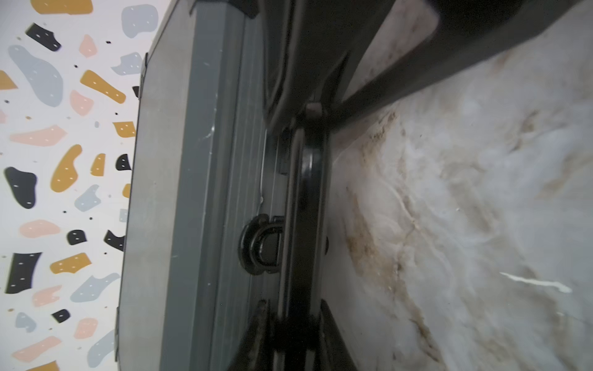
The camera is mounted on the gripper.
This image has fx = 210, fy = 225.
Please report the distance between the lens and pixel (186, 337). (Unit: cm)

9.4

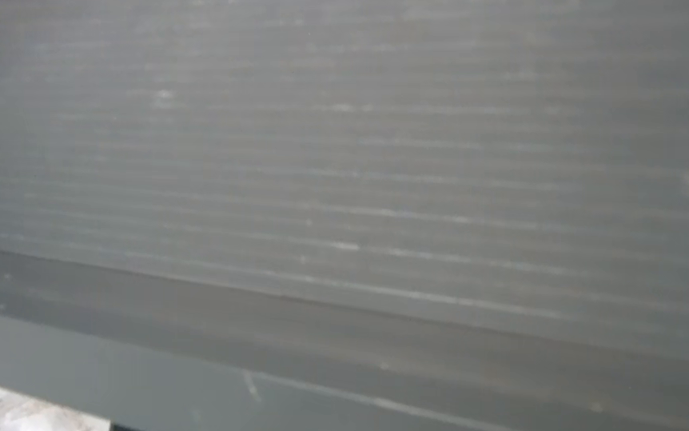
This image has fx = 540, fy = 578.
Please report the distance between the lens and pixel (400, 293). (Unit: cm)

6.8

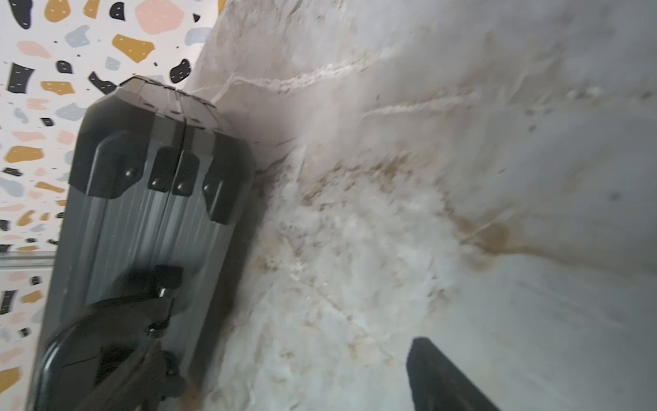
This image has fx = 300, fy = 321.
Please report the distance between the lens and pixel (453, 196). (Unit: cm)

16.0

